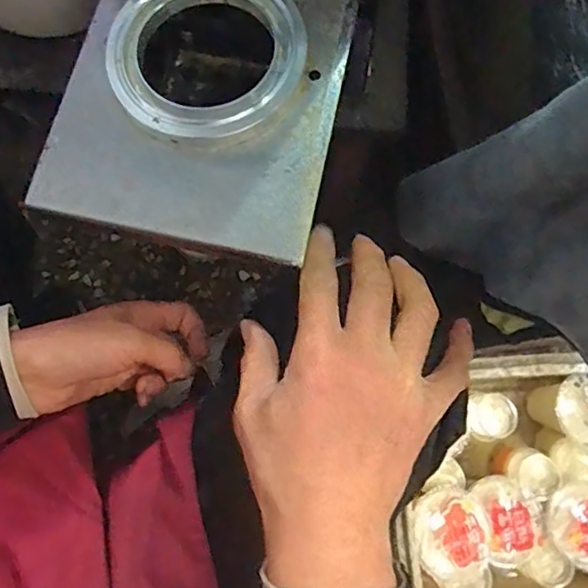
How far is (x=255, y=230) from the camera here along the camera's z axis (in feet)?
1.104

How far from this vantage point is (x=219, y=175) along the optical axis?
0.342 m

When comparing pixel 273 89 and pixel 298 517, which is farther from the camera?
pixel 273 89

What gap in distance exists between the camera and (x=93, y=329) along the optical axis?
0.392 metres

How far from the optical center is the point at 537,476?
0.713 metres

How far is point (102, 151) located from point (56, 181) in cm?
3.4

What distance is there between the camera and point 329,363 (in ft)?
1.027

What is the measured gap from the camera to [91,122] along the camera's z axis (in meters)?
0.348

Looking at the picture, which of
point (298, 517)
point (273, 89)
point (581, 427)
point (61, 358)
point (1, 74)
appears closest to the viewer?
point (298, 517)

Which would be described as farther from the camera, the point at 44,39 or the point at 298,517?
the point at 44,39

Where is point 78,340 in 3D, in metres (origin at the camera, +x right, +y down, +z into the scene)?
(-0.146, 0.029, 0.383)

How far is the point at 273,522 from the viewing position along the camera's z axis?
0.997 feet

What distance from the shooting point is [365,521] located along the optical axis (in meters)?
0.302

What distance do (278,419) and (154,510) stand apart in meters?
0.138

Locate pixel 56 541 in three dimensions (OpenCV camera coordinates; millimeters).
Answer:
(-152, 154, 378)

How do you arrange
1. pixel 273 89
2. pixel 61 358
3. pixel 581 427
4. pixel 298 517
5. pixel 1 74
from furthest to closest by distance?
pixel 581 427
pixel 1 74
pixel 61 358
pixel 273 89
pixel 298 517

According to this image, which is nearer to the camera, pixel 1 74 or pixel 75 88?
pixel 75 88

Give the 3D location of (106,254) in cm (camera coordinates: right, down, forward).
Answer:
(-29.2, -6.5, 86.5)

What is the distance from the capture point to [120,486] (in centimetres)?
40.3

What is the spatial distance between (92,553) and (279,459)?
163 millimetres

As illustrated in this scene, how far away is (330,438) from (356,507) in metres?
0.034

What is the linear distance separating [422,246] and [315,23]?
0.215 m

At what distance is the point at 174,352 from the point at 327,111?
0.205 metres
